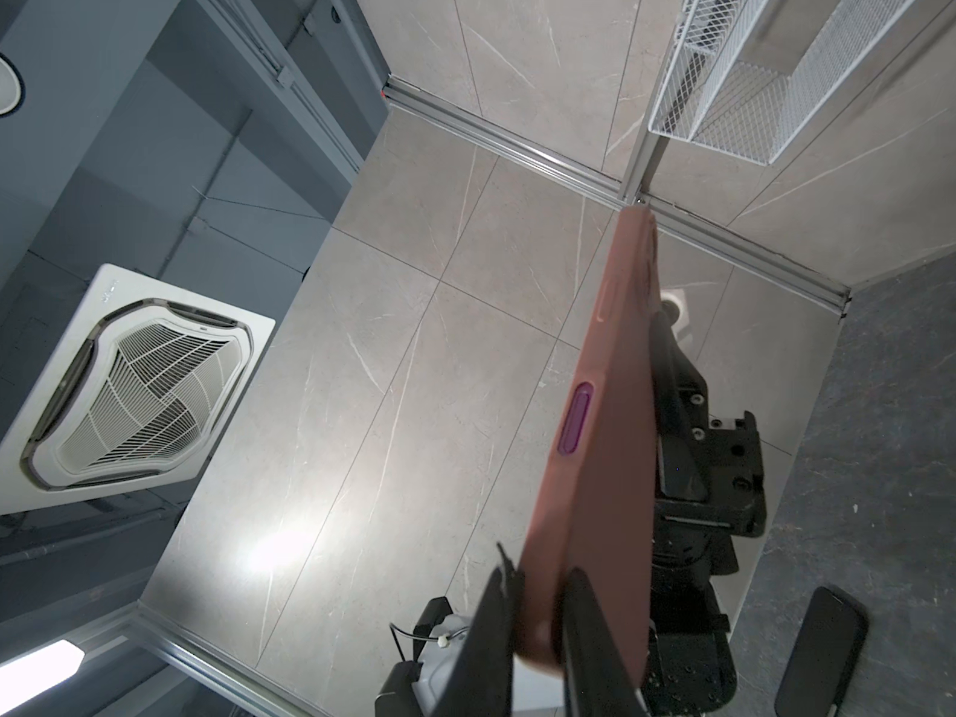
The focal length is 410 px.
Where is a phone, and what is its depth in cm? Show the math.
Position in the image: (831, 637)
Edges: (793, 649), (852, 670)
Span in pixels = √((852 − 793)² + (670 − 649)²) = 63 px
Physical span ≈ 6.5 cm
Distance from the camera = focal length × physical span ÷ span in pixels = 410 × 6.5 ÷ 63 = 42.3 cm
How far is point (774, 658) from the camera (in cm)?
52.0
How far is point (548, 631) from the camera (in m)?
0.08
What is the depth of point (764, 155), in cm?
41.3
